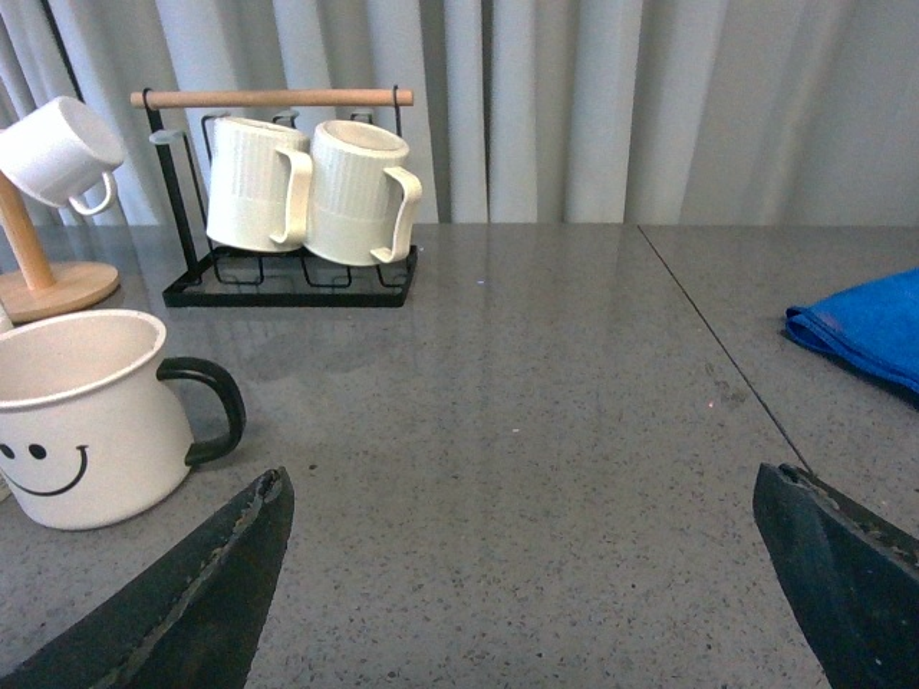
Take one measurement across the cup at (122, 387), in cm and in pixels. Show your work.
True size ≈ 11.2 cm
Edges: (122, 310), (122, 518)
Apparent size = 518 − 310 = 208 px
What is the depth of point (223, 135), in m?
0.436
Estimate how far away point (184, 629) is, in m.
0.067
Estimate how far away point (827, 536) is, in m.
0.081
